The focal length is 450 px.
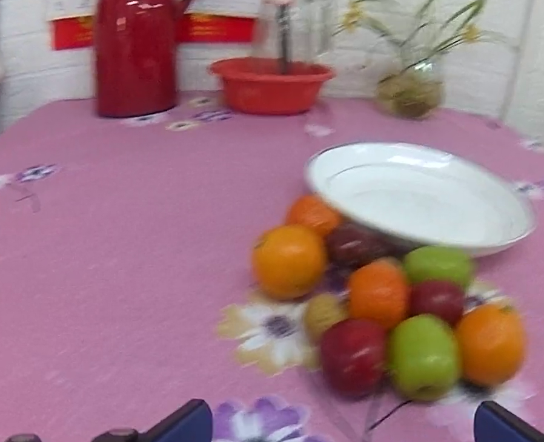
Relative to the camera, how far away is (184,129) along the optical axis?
1.866 feet

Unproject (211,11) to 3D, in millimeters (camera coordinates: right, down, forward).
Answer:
(-107, -341, 672)

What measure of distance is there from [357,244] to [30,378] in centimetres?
20.9

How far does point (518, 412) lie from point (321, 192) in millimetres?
216

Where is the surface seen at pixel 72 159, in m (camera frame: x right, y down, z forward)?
(-0.232, -0.078, 0.484)

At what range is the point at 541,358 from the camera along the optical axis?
237mm

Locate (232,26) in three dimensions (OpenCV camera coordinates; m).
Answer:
(-0.073, -0.322, 0.693)

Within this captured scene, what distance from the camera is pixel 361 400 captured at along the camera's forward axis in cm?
21.2

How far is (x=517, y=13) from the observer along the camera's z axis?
2.248 feet

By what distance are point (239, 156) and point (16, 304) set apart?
0.287 metres

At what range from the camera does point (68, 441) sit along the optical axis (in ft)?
0.601

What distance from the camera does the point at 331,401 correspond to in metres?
0.211

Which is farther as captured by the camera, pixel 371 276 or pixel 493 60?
pixel 493 60

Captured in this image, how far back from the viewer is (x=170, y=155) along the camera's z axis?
486 mm

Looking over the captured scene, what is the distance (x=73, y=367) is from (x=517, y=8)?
0.861m

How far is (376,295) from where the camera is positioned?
0.233 m

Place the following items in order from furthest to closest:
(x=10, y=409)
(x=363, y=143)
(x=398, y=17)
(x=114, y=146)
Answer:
1. (x=398, y=17)
2. (x=114, y=146)
3. (x=363, y=143)
4. (x=10, y=409)

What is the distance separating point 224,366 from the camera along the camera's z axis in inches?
9.07

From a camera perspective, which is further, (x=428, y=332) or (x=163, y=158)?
(x=163, y=158)

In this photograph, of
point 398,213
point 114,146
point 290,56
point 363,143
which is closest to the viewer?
point 398,213

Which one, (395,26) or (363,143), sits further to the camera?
(395,26)

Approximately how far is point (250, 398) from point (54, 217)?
25.6 centimetres

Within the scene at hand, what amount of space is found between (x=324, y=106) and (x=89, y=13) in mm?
427
